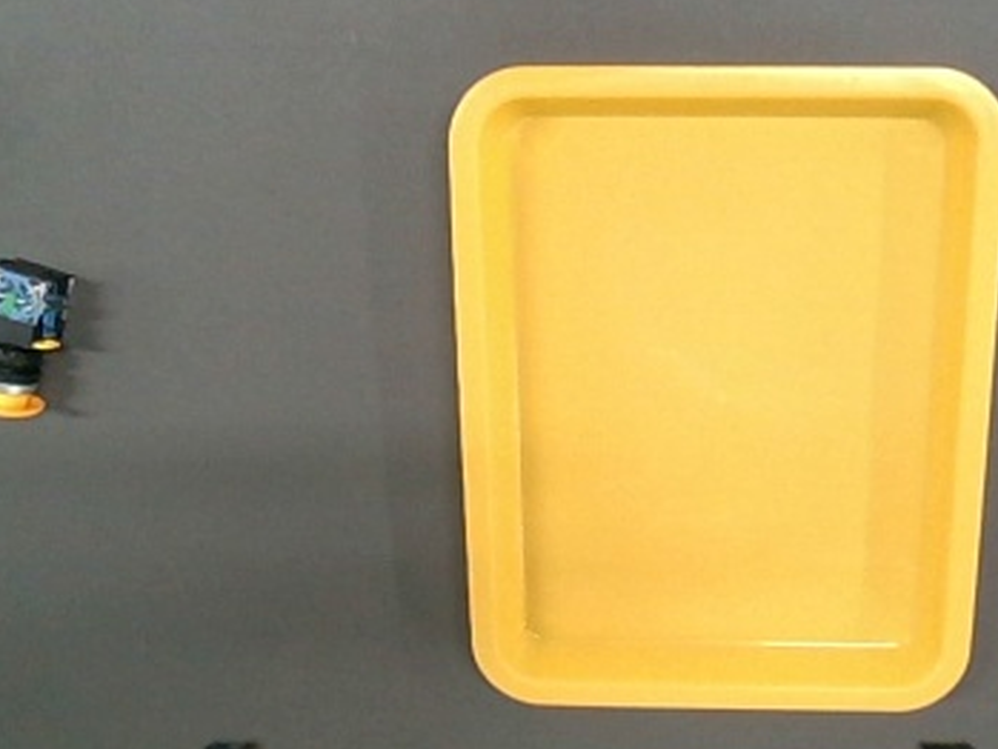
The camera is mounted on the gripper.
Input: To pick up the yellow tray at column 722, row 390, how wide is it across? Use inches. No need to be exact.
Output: 10
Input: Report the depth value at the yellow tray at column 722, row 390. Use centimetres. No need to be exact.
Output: 58
